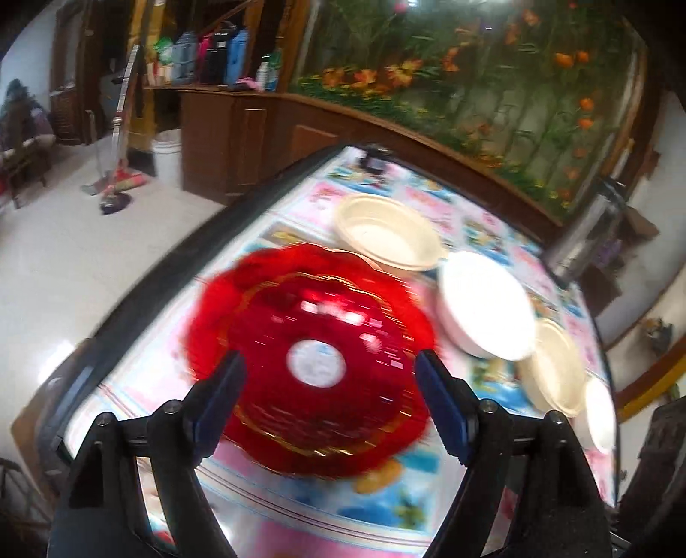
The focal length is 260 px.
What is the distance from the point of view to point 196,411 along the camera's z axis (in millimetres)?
69

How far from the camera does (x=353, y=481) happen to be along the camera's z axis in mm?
159

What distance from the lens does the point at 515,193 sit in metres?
1.04

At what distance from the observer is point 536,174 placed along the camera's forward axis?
3.277 ft

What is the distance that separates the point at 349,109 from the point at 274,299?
1207 millimetres

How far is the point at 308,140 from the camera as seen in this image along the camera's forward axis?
4.086 ft

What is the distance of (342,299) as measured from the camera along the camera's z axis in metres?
0.24

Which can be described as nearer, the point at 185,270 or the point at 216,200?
the point at 185,270

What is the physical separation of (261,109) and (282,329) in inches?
53.14

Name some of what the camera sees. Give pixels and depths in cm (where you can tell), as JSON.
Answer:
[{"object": "white bowl", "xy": [484, 300], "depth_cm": 31.2}, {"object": "metal flask", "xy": [588, 231]}, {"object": "wooden cabinet", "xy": [240, 142], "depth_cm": 125.0}, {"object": "red ribbed plate", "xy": [309, 343], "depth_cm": 22.2}, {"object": "cream bowl", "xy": [388, 231], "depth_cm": 37.8}]

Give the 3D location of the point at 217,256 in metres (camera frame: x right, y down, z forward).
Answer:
(-0.126, -0.029, 0.277)

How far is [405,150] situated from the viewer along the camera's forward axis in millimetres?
1127

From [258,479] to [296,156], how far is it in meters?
1.46

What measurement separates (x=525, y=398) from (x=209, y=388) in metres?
0.35

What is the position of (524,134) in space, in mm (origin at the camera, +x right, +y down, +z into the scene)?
(981, -739, 904)

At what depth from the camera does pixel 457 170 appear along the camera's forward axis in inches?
43.15

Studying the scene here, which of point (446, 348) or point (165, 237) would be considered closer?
point (446, 348)
